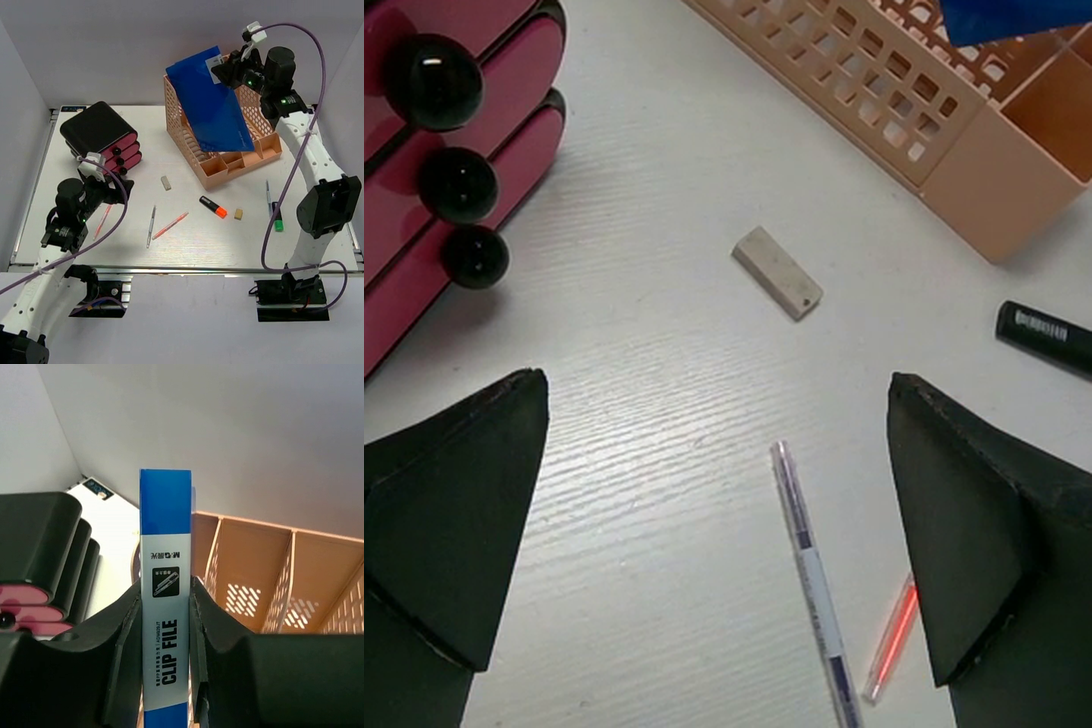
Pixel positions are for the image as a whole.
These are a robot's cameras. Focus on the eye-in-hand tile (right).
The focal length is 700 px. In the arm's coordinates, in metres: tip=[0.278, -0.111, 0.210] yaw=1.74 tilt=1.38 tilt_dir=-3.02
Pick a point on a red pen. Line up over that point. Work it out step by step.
Red pen: at (891, 639)
Where the gripper would land: (626, 543)
Gap right in the image ≈ 0.126 m
Gap up in the image ≈ -0.040 m
Image right, in the arm's axes = (cos(yaw), sin(yaw)) = (cos(1.74), sin(1.74)) = (-0.168, 0.986)
Image up, in the arm's axes = (-sin(yaw), cos(yaw)) = (-0.986, -0.168)
Move = gap right × image right + gap up × image up = 0.126 × (-0.168, 0.986) + (-0.040) × (-0.986, -0.168) = (0.018, 0.131) m
Goal = tip + move = (0.278, -0.111) + (0.018, 0.131) = (0.296, 0.020) m
Distance to move = √(0.018² + 0.131²) = 0.132 m
Lined up before the move (within 0.02 m)? 0.132 ≥ 0.02, so no
